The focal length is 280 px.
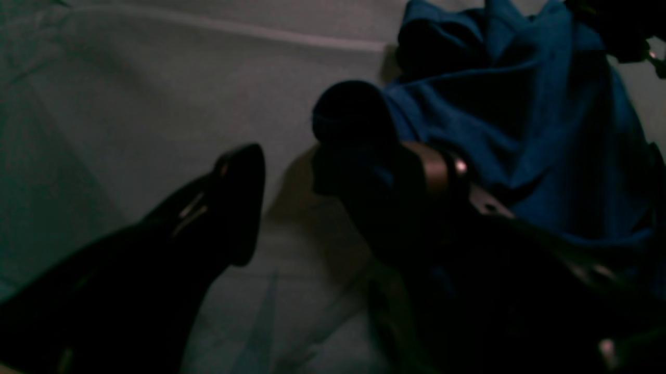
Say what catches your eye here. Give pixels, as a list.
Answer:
- t-shirt [520, 104]

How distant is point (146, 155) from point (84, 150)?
32mm

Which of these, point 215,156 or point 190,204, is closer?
point 190,204

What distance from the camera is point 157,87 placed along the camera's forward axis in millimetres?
169

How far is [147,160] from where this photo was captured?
0.523ft

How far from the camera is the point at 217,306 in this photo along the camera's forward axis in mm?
151

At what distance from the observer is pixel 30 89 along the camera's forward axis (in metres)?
0.15

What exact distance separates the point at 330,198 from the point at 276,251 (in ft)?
0.15

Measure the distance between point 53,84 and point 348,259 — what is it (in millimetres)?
197

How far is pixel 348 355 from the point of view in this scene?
0.16 m

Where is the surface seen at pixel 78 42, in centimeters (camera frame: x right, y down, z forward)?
(-15.6, -8.8, 16.6)

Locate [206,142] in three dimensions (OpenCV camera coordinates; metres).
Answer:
(-0.079, -0.028, 0.168)

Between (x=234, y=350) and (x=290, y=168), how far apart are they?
10.4cm

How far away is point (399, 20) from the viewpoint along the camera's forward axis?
216mm

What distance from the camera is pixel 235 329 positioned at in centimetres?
15.0

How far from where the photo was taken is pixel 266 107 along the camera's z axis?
7.08 inches
